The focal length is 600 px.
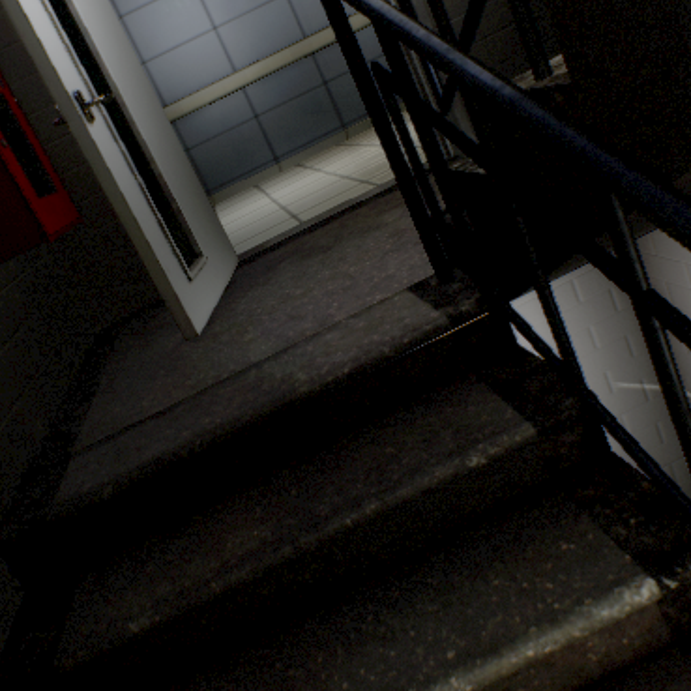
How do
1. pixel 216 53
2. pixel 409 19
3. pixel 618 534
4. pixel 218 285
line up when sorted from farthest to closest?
1. pixel 216 53
2. pixel 218 285
3. pixel 618 534
4. pixel 409 19

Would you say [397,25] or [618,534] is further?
[618,534]

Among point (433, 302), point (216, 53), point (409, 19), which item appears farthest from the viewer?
point (216, 53)

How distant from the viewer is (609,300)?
3899 mm

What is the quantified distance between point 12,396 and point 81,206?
137cm

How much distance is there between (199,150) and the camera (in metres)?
5.99

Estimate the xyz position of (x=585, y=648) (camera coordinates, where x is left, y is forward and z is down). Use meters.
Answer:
(-0.43, 1.28, 0.55)

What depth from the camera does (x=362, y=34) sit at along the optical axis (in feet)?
19.7

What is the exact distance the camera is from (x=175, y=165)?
108 inches

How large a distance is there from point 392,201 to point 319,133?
11.9 feet

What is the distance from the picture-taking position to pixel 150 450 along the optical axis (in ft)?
5.41

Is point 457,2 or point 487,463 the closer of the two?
point 487,463

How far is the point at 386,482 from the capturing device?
57.0 inches

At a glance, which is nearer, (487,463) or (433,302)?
(487,463)

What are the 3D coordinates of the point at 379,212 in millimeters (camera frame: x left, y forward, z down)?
(-152, 2917, -665)

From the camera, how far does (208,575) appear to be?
1.40 metres

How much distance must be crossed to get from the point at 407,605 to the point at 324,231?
2029 mm

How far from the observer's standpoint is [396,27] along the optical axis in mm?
1166

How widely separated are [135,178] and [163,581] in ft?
4.91

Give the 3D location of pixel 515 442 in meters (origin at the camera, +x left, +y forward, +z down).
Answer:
(-0.36, 1.43, 0.20)

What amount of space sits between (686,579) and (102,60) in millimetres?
2510

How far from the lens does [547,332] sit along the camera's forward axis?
387 cm

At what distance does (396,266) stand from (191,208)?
1166 millimetres
